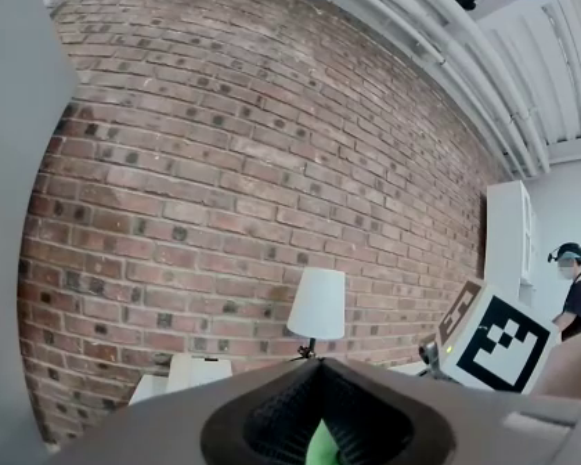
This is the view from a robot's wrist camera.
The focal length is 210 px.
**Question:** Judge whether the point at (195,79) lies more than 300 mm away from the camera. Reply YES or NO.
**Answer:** YES.

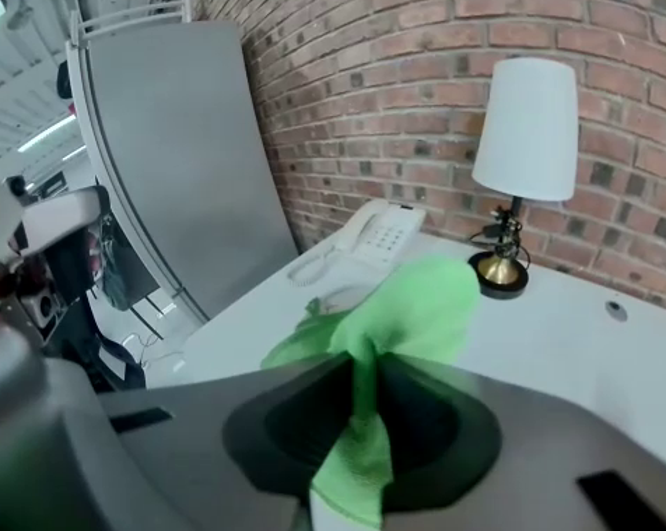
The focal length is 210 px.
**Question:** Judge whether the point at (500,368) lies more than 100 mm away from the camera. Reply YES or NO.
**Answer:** YES.

